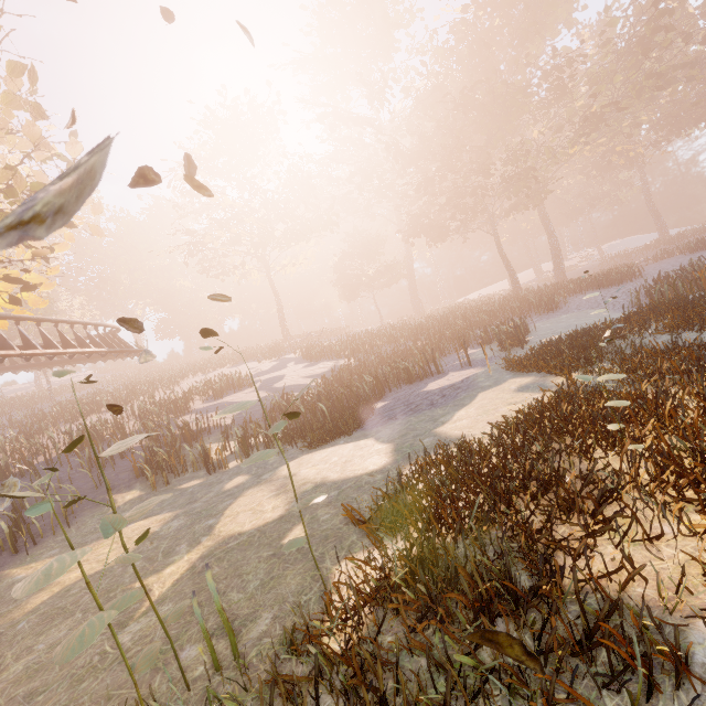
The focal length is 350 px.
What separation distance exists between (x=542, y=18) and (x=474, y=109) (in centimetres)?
1578

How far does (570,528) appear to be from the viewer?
144 inches

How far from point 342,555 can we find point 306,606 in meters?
0.82

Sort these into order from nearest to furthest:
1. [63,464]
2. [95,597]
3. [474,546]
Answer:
[95,597], [474,546], [63,464]

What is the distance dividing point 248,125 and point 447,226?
22.1 m

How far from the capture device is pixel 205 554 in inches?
239

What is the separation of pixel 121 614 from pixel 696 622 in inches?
258

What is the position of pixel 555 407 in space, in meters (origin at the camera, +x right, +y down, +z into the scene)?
(3.46, 0.93, 6.03)

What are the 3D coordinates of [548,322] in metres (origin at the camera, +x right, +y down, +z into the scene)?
(12.19, -1.89, 21.97)

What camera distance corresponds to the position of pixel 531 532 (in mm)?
3664

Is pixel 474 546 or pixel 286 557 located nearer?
pixel 474 546

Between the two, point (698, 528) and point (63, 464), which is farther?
point (63, 464)

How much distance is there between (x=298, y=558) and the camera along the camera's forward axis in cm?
490

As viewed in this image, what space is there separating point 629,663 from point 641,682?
0.41 ft

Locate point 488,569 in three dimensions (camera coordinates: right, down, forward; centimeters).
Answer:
(118, 189, 309)

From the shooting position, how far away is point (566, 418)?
609cm

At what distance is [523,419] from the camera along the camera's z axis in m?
6.21

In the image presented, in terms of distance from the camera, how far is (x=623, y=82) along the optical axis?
3397 centimetres

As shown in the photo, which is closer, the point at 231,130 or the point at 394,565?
the point at 394,565

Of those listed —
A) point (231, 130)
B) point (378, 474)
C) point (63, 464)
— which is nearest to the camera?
point (378, 474)

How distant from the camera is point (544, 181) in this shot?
37281 millimetres

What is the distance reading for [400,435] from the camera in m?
8.88

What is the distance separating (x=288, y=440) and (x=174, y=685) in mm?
9218
